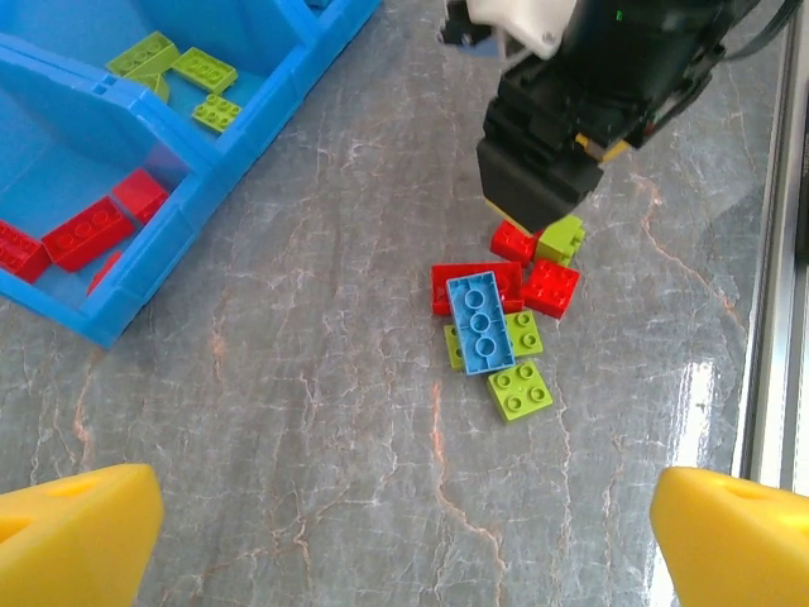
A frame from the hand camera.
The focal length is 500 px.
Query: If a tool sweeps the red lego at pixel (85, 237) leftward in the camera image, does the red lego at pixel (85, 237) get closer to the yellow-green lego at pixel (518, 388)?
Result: no
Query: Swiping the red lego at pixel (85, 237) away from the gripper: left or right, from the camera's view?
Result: left
